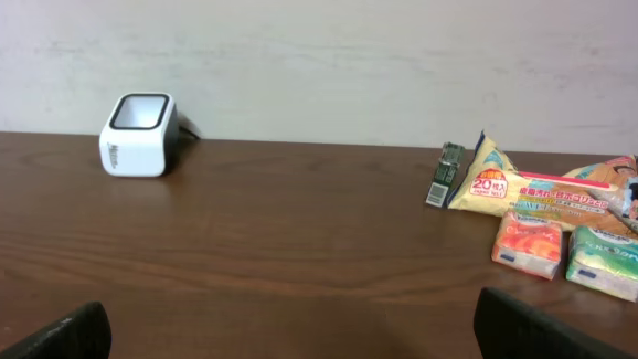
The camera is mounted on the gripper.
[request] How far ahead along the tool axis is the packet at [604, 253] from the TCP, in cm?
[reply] 21.0 cm
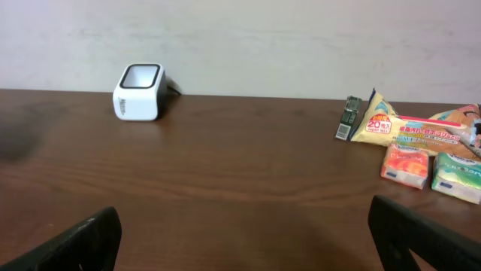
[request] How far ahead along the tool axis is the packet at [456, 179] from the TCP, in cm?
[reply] 19.8 cm
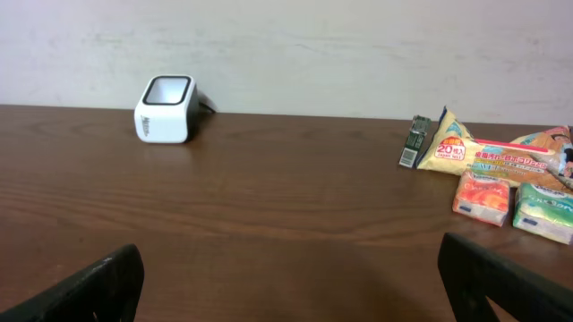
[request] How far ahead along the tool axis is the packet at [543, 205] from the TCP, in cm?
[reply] 21.0 cm
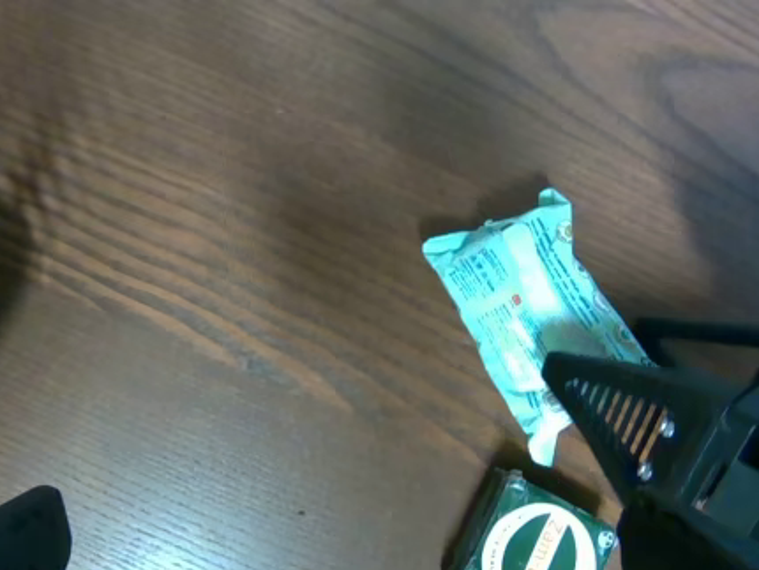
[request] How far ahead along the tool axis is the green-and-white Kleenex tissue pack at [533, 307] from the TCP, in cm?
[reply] 18.1 cm
